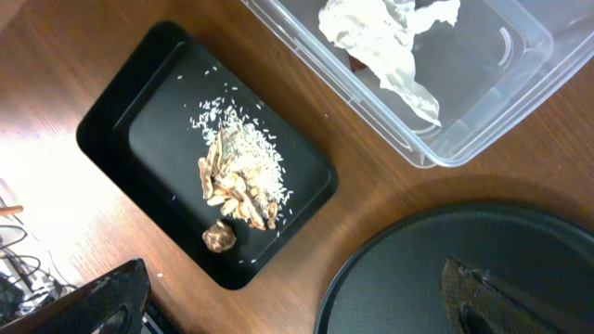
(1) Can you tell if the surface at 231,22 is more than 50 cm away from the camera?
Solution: No.
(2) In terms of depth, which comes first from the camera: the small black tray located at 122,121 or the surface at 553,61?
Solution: The surface at 553,61.
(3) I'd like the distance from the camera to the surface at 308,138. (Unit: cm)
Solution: Approximately 35.3 cm.
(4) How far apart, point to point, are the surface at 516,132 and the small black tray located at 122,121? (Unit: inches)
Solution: Approximately 18.3 in.
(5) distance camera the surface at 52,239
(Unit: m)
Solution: Approximately 0.410 m.
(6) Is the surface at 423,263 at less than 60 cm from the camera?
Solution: Yes.
